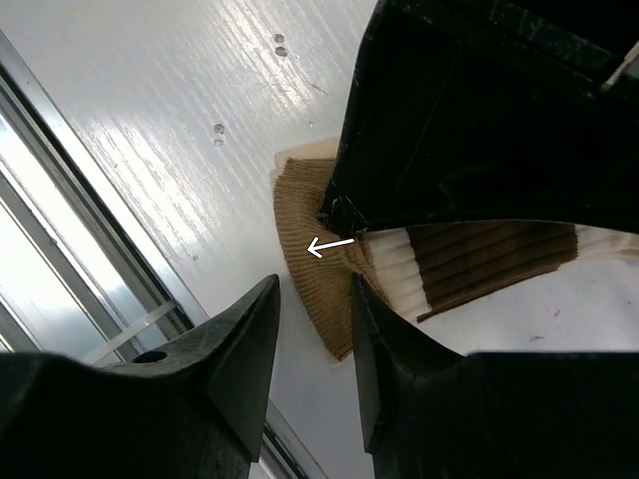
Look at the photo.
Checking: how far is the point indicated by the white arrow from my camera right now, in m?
0.146 metres
